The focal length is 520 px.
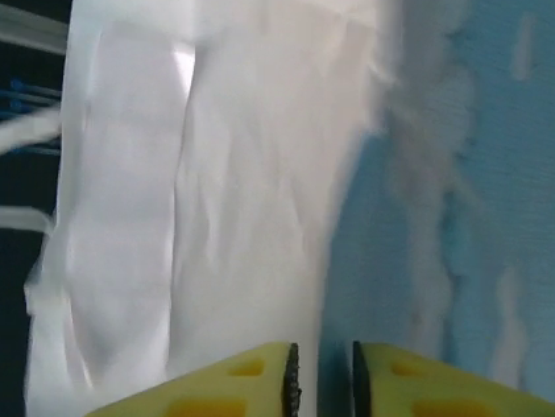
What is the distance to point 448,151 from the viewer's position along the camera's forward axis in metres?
0.109

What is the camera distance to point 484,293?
120mm

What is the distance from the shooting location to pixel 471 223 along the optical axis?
0.380 feet

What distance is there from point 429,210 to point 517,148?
0.043 m

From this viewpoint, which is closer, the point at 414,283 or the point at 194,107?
the point at 414,283

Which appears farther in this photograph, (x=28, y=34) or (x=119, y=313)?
(x=28, y=34)

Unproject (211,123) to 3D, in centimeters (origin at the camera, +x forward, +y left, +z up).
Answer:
(19.1, 2.4, 3.1)

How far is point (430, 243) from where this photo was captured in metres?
0.105

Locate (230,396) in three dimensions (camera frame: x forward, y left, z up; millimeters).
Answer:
(74, 6, -26)

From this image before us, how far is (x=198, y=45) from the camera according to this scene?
7.49 inches

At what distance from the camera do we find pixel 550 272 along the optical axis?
0.469 feet

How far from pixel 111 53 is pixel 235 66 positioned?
52 mm

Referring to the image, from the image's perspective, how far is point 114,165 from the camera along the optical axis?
0.204 metres

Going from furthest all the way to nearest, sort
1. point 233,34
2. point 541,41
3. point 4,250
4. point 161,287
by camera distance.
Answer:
point 4,250
point 161,287
point 233,34
point 541,41

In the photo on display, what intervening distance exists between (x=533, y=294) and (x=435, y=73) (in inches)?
2.80

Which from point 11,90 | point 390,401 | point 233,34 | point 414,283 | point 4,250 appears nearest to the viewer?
point 390,401

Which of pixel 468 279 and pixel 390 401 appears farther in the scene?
pixel 468 279

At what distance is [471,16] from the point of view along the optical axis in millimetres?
113

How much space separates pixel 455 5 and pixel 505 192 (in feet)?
0.157

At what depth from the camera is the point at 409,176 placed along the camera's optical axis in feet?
0.325

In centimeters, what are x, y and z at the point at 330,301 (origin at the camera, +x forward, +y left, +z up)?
(8.4, -0.9, -1.5)

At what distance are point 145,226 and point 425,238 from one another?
0.131 meters

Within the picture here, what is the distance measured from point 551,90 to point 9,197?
0.856 metres
